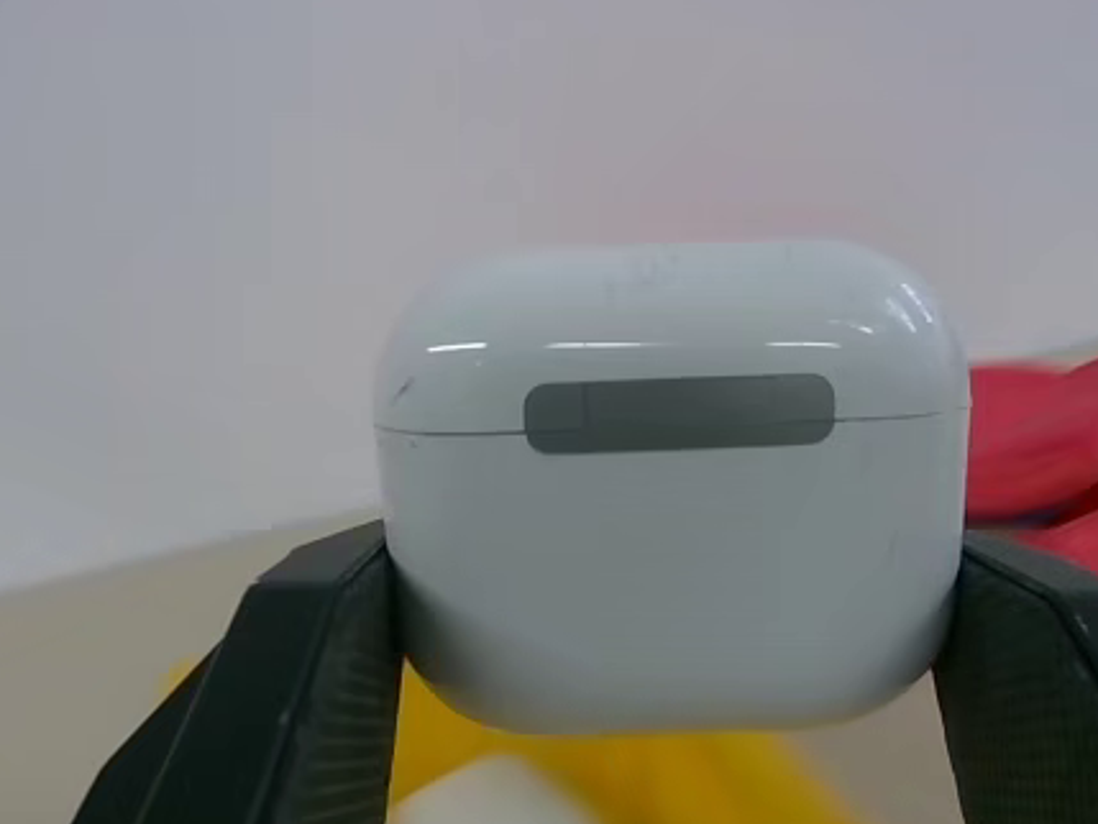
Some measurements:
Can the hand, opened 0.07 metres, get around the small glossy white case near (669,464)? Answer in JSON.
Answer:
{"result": true}
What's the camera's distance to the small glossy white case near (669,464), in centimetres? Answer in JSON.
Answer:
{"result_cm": 8.3}
